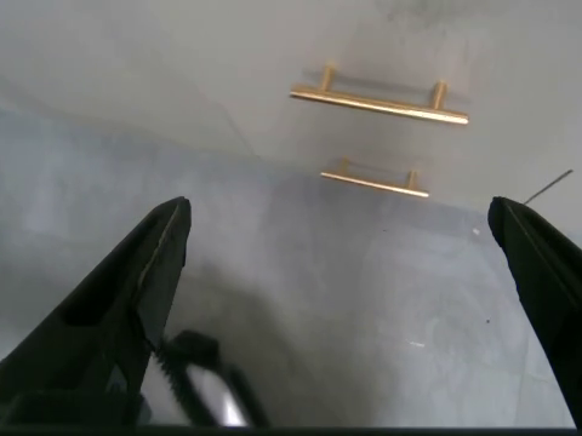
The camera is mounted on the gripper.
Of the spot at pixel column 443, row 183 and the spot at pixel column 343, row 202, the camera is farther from the spot at pixel column 343, row 202.
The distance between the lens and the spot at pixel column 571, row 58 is 0.24 m.
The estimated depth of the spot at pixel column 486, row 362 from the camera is 0.64 m.
